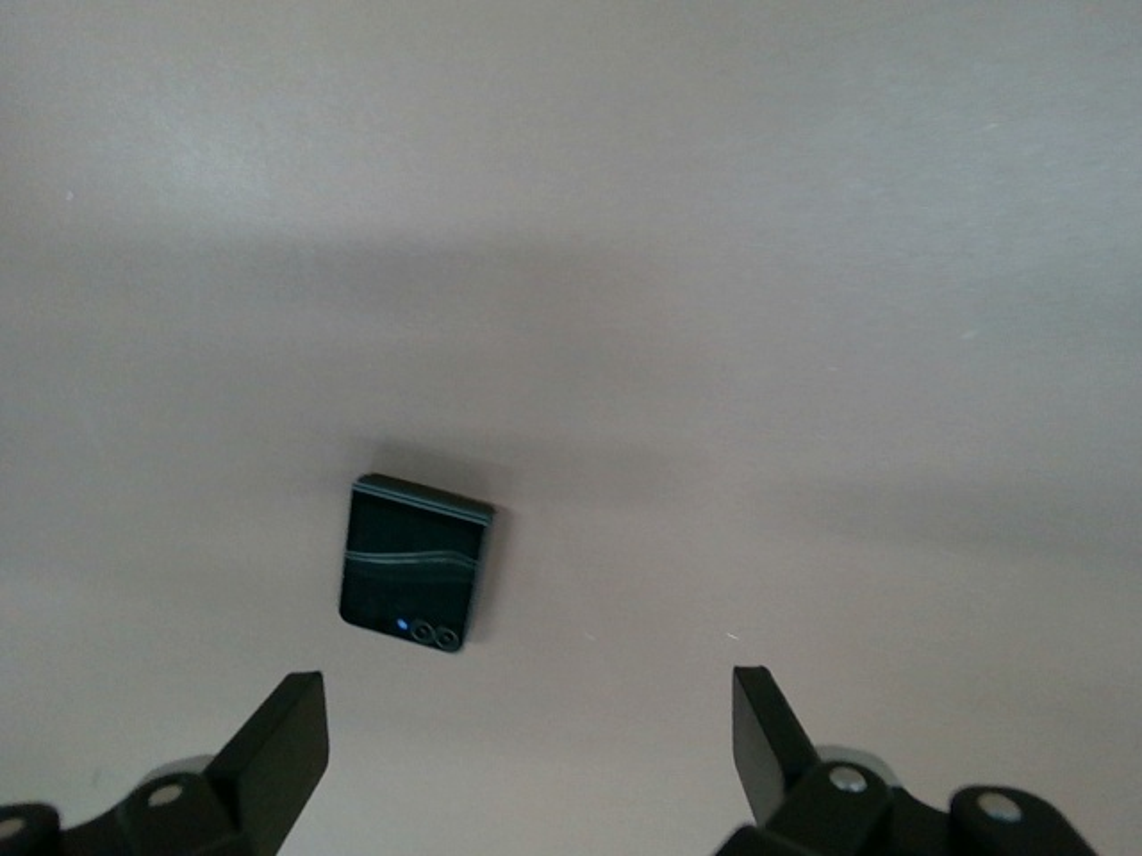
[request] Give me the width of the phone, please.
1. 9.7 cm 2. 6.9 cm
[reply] 2. 6.9 cm
